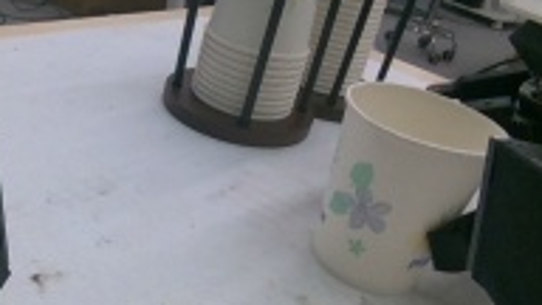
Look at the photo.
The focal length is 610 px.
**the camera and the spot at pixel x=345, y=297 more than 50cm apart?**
no

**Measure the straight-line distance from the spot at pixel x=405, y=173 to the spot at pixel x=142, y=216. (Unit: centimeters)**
12.4cm

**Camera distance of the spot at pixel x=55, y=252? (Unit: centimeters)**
25.3cm

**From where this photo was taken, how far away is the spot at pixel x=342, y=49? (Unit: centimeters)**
47.5cm

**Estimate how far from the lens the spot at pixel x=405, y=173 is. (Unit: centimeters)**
26.0cm

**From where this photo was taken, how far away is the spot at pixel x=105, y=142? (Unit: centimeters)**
35.2cm

